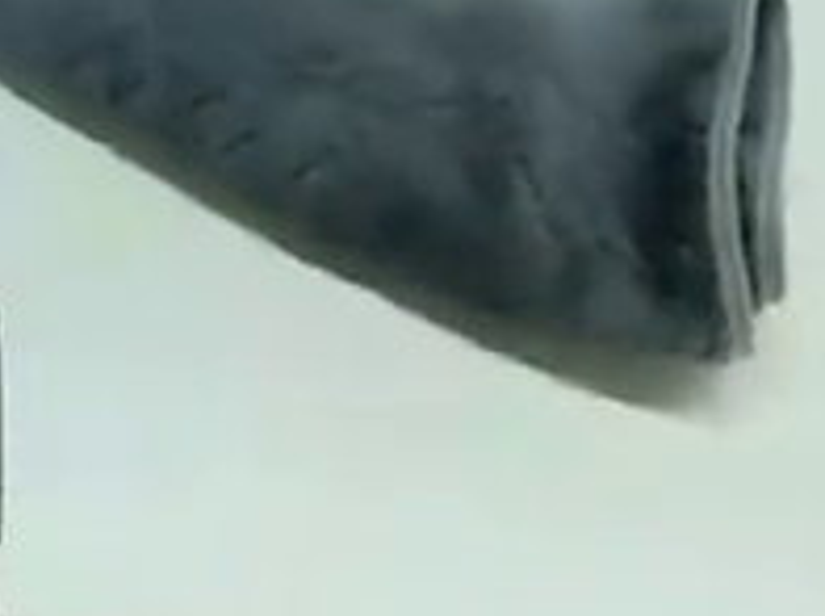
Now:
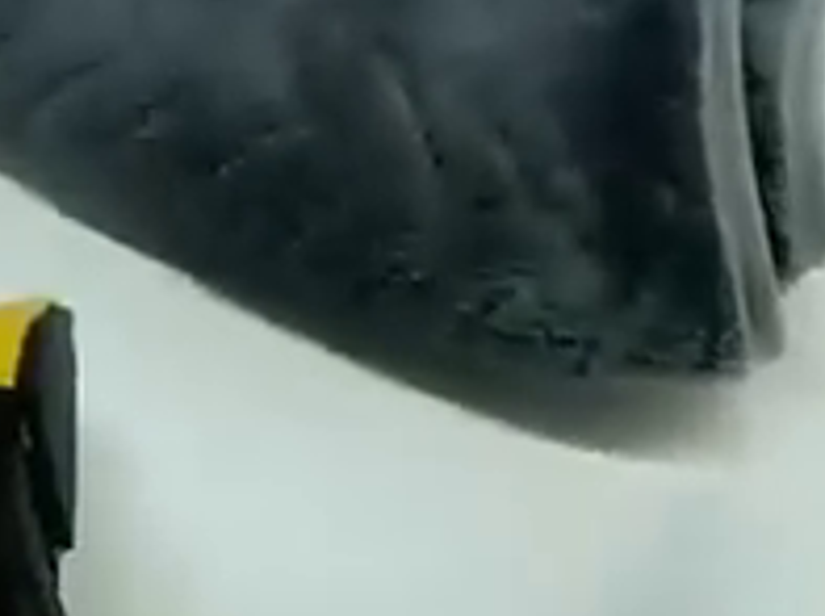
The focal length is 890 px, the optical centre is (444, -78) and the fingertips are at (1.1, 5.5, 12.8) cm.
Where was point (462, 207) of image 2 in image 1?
[565, 260]
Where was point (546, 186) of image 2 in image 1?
[610, 246]
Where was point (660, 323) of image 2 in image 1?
[682, 329]
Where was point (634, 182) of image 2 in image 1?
[665, 245]
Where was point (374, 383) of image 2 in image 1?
[486, 358]
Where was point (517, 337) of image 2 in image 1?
[597, 338]
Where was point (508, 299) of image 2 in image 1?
[594, 315]
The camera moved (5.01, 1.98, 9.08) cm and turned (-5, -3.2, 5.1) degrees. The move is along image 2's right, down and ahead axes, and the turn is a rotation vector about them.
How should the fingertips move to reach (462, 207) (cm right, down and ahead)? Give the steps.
Match in image 1: (565, 260)
Lens distortion: significant, but it mostly cancels in the depth
Corrected for the turn = (565, 260) rotated by (5, 3.2, -5.1) degrees = (638, 163)
Disparity in x = 638 - 462 = 176 px
Pixels from centre = 638 - 444 = 194 px
Depth = (focal length × move right - pixels from centre × move ahead) / disparity = (890 × 5.01 - 194 × 9.08) / 176 = (4458.9 - 1761.52) / 176 = 2697.38 / 176 = 15.3 cm
Right of the camera ≈ 0.3 cm
Down from the camera ≈ 5.1 cm
From the fingertips = (right, down, depth) - fingertips = (0.3, 5.1, 15.3) - (1.1, 5.5, 12.8) = (-0.8, -0.4, 2.5) cm
Between the fingers? no
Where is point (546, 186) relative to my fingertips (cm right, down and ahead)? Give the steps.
Match in image 1: (610, 246)
Lens distortion: too large to triangulate
Depth ≈ 14.9 cm
Right of the camera ≈ 1.8 cm
Down from the camera ≈ 4.6 cm
From the fingertips = (right, down, depth) - fingertips = (1.8, 4.6, 14.9) - (1.1, 5.5, 12.8) = (0.7, -0.9, 2.1) cm
Between the fingers? no
